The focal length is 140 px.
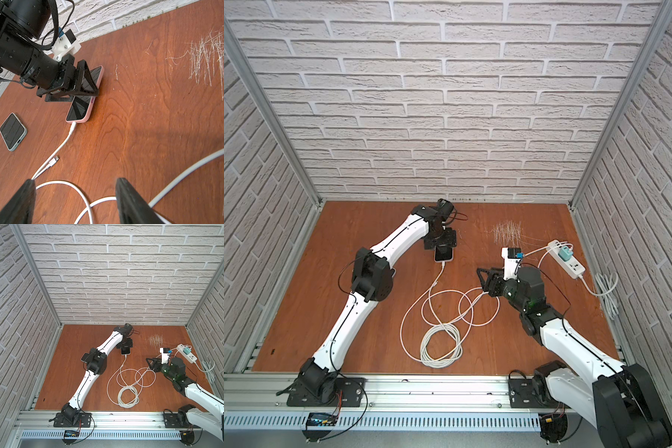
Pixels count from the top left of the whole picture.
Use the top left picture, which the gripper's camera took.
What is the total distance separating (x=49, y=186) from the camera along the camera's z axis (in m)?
0.258

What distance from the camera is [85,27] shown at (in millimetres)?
494

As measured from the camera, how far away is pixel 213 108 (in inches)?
9.48

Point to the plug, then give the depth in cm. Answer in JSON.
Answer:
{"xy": [72, 127], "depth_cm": 30.2}

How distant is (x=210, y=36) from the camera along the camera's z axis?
1.021 feet

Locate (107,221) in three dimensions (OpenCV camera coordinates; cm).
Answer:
(-0.8, 14.4, 20.3)

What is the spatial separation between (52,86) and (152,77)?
202mm

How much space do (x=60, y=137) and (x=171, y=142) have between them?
219mm

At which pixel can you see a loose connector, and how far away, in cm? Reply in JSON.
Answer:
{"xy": [55, 160], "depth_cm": 28.2}

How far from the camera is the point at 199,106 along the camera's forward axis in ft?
0.818

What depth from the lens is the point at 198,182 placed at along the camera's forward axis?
0.201 m

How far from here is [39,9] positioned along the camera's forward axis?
7.20 inches

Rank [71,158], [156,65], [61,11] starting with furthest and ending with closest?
[61,11]
[156,65]
[71,158]

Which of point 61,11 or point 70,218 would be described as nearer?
point 70,218

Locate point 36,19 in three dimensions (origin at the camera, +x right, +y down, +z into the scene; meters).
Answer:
(-0.113, -0.132, 0.186)

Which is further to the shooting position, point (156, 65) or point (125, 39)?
point (125, 39)

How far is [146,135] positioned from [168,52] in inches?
7.14

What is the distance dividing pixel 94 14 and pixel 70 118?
357 mm

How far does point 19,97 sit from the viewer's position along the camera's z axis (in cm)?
50.6
